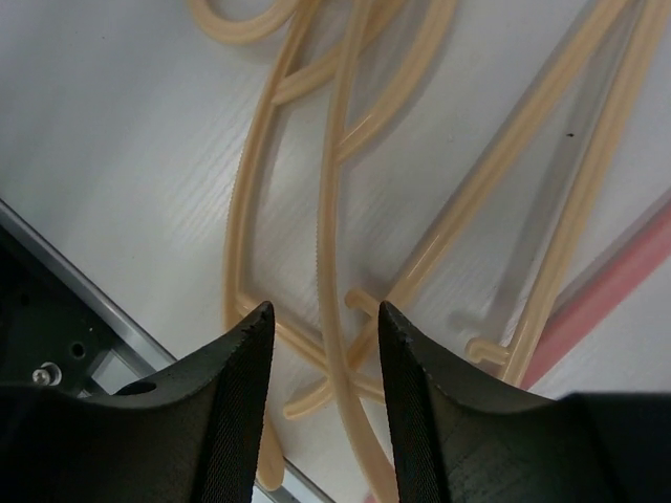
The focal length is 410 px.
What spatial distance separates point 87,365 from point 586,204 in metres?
0.246

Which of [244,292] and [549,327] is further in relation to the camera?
[244,292]

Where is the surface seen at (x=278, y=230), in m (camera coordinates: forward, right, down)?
(0.196, -0.027, -0.012)

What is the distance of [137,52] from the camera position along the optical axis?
0.666 ft

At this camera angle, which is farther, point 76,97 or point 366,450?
point 76,97

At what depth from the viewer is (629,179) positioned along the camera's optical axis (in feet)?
0.549

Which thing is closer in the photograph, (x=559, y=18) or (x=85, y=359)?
(x=559, y=18)

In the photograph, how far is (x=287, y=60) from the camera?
0.596ft

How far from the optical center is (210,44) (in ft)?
0.643

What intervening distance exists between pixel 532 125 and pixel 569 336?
0.090 m

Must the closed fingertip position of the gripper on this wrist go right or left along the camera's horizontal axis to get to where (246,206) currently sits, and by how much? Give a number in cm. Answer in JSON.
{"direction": "left", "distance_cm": 3.8}

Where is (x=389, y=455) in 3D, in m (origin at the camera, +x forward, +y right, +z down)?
(0.191, 0.025, 0.094)

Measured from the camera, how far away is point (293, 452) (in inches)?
7.96

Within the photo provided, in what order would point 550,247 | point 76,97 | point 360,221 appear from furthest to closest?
point 76,97 > point 360,221 > point 550,247

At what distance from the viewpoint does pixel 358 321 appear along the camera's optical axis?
19.0 centimetres

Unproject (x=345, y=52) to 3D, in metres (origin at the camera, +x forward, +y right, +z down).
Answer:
(0.162, 0.004, -0.080)

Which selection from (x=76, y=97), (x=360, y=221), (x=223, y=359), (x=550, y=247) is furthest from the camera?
(x=76, y=97)

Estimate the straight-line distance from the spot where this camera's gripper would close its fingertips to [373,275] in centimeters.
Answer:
4.7

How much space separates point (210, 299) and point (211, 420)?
0.143m

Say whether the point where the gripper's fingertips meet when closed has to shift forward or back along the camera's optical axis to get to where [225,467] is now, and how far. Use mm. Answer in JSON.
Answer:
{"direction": "back", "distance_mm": 72}

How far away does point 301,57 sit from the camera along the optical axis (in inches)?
7.35

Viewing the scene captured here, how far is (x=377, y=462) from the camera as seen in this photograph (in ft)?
0.576

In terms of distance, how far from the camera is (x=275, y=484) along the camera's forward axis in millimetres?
187

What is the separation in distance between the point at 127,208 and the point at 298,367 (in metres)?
0.119

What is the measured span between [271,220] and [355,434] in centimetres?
10.3

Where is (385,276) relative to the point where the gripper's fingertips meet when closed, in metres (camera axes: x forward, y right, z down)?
(0.039, 0.026, -0.010)

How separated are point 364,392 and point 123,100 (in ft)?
0.607
